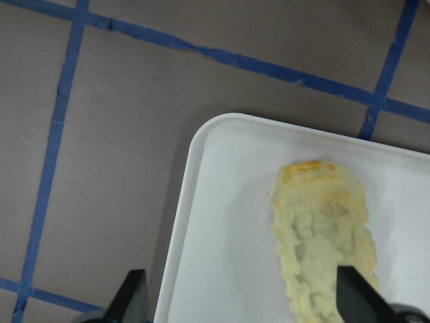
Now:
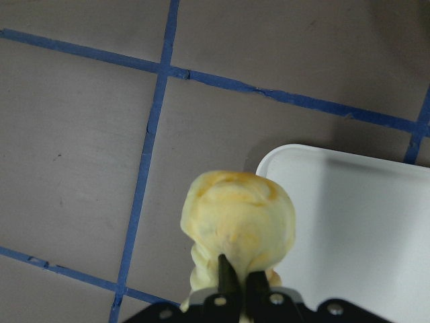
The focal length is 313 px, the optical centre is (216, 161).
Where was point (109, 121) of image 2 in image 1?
[10, 79]
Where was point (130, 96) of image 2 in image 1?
[37, 48]
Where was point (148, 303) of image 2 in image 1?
[59, 307]
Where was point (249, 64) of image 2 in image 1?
[185, 15]
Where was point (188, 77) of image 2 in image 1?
[110, 28]
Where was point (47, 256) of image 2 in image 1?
out of view
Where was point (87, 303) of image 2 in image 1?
out of view
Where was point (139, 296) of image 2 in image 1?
[47, 298]
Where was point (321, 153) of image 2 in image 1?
[267, 125]
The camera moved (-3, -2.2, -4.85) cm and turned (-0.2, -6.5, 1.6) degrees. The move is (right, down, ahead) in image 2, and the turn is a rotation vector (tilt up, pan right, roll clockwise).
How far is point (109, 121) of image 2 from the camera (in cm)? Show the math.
Same point in image 1: (10, 79)
Lens distortion: small
With the camera's turn undone = (10, 79) rotated by (0.2, 6.5, -1.6) degrees = (55, 88)
Parallax in x = 55 - 109 = -54 px
Pixels from centre = 55 - 216 = -161 px
Depth = (focal length × move right - pixels from centre × move ahead) / parallax = (313 × (-3) - (-161) × (-4.85)) / (-54) = (-939 - 780.85) / (-54) = -1719.85 / (-54) = 31.8 cm
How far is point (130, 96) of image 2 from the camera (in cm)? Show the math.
Same point in image 1: (37, 48)
Lens distortion: small
With the camera's turn undone = (37, 48) rotated by (0.2, 6.5, -1.6) degrees = (78, 57)
Parallax in x = 78 - 130 = -52 px
Pixels from centre = 78 - 216 = -138 px
Depth = (focal length × move right - pixels from centre × move ahead) / parallax = (313 × (-3) - (-138) × (-4.85)) / (-52) = (-939 - 669.3) / (-52) = -1608.3 / (-52) = 30.9 cm
